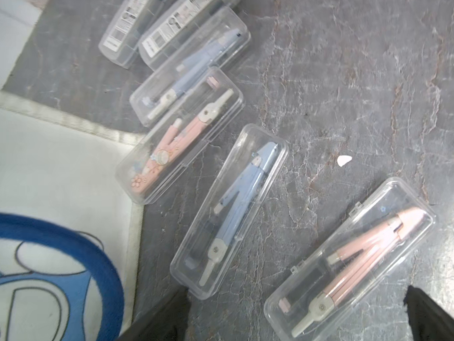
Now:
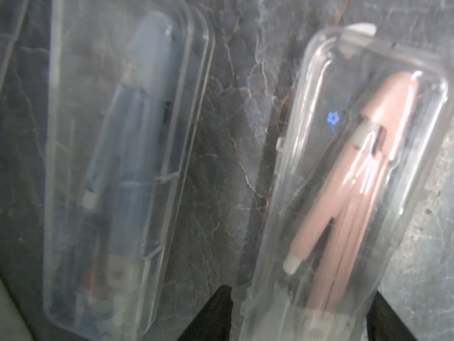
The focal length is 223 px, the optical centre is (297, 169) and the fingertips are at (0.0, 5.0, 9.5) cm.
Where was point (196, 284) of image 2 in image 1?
[248, 270]
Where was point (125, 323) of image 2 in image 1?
[205, 284]
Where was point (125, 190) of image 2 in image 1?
[237, 205]
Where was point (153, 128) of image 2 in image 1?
[257, 182]
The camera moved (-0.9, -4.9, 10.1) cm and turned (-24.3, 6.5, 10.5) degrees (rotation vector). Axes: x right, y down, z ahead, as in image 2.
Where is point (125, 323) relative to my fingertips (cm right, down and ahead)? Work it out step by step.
In image 1: (205, 284)
Lens distortion: small
With the camera's turn undone = (205, 284) rotated by (24.3, -6.5, -10.5) degrees = (201, 199)
Parallax in y = 199 - 323 = -124 px
Pixels from centre = 199 - 169 = 30 px
Depth = (focal length * move down - pixels from centre * move ahead) / parallax = (223 * (-4.9) - 30 * 10.1) / (-124) = (-1092.7 - 303) / (-124) = -1395.7 / (-124) = 11.3 cm
Right of the camera ≈ -8.8 cm
Down from the camera ≈ 7.4 cm
From the fingertips = (right, down, depth) - fingertips = (-8.8, 7.4, 11.3) - (0.0, 5.0, 9.5) = (-8.8, 2.4, 1.8) cm
Between the fingers? no
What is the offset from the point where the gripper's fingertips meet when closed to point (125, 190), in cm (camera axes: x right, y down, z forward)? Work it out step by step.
In image 1: (237, 205)
Lens distortion: small
With the camera's turn undone = (237, 205) rotated by (24.3, -6.5, -10.5) degrees = (207, 122)
Parallax in x = 207 - 125 = 82 px
Pixels from centre = 207 - 297 = -90 px
Depth = (focal length * move right - pixels from centre * move ahead) / parallax = (223 * (-0.9) - (-90) * 10.1) / 82 = (-200.7 - (-909)) / 82 = 708.3 / 82 = 8.6 cm
Right of the camera = (x - centre x) * depth / focal length = (125 - 297) * 8.6 / 223 = -6.6 cm
Down from the camera = (y - centre y) * depth / focal length = (190 - 169) * 8.6 / 223 = 0.8 cm
From the fingertips = (right, down, depth) - fingertips = (-6.6, 0.8, 8.6) - (0.0, 5.0, 9.5) = (-6.6, -4.2, -0.9) cm
Between the fingers? no
